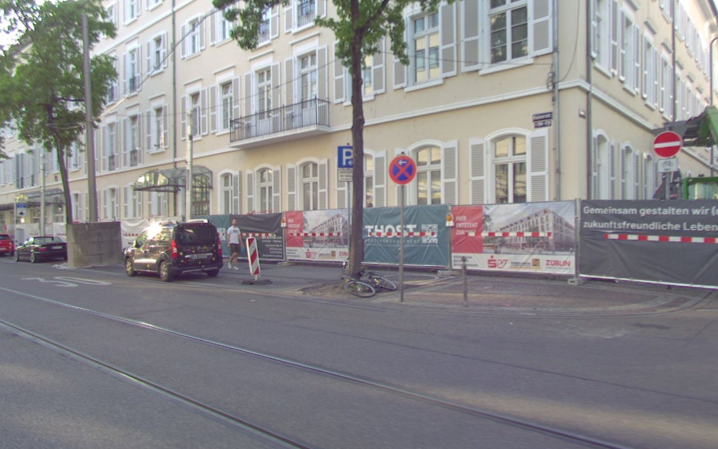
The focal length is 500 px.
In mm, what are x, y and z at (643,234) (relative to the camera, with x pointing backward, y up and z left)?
(-11138, -219, -6218)

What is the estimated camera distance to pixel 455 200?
48.8ft

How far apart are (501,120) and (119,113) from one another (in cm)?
2443

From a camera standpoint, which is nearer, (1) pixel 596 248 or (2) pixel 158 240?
(1) pixel 596 248

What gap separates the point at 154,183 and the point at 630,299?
24140mm

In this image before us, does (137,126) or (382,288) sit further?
(137,126)

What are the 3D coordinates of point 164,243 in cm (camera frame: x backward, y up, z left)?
(-1520, -57, 593)

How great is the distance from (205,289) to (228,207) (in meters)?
10.5

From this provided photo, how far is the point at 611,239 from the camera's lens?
11.6 m

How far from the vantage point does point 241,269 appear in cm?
1838

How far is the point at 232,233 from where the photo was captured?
18.1 m

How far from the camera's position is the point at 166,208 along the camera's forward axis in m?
26.0

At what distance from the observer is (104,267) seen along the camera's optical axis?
2134 cm

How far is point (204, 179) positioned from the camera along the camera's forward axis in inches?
944

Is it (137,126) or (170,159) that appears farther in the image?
(137,126)

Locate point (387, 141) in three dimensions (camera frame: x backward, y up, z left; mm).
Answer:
(-16589, 2668, -952)

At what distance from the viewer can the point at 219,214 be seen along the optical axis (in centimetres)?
2301

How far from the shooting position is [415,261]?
49.8ft

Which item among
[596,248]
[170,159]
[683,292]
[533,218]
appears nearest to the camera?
[683,292]

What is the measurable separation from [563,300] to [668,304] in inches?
72.7

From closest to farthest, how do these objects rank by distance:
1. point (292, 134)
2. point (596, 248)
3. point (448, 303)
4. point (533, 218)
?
point (448, 303) < point (596, 248) < point (533, 218) < point (292, 134)

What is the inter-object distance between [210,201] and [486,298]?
16.6 meters

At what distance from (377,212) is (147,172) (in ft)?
55.7
